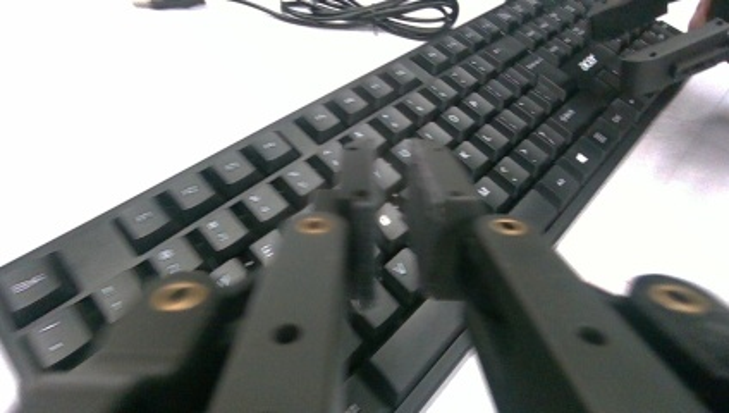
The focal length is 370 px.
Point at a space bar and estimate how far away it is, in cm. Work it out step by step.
Position in the image: (403, 358)
Edges: (400, 330), (433, 362)
Size in the image = √((433 − 400)² + (362 − 330)²) = 46 px
Actual size ≈ 1.5 cm
Distance = focal length × actual size / size in the image = 370 × 1.5 / 46 = 12.1 cm
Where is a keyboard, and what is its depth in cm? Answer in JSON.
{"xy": [482, 92], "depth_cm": 20.5}
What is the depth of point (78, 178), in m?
0.163
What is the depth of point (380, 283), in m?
0.140
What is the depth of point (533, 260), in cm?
6.9
